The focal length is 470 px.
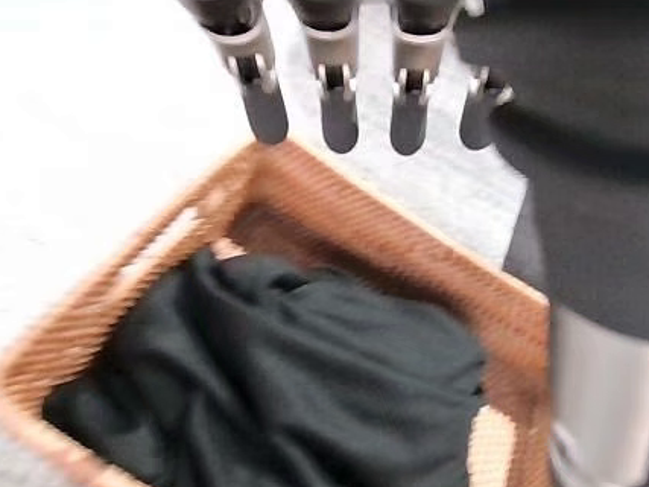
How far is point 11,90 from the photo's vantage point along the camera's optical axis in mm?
403

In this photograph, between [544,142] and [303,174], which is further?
[303,174]

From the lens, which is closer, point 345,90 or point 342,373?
point 345,90

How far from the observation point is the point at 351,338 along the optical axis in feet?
0.984

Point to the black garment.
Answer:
(289,416)

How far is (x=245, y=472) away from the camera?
0.248m

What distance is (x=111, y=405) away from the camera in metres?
0.263

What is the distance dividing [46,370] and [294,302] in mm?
130

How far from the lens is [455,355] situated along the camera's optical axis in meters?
0.329

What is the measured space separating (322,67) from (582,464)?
13.9 centimetres

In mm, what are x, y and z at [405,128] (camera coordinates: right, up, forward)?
(32, 45, 190)

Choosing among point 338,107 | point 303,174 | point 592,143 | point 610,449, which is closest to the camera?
point 592,143

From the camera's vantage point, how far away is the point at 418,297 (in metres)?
0.397

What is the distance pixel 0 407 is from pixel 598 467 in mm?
231

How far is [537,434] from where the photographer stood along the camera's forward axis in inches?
14.44

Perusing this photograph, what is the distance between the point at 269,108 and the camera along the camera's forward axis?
0.565ft

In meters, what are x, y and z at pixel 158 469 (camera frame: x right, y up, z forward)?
(-0.084, -0.116, 0.247)

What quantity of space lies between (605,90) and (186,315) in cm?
27.1
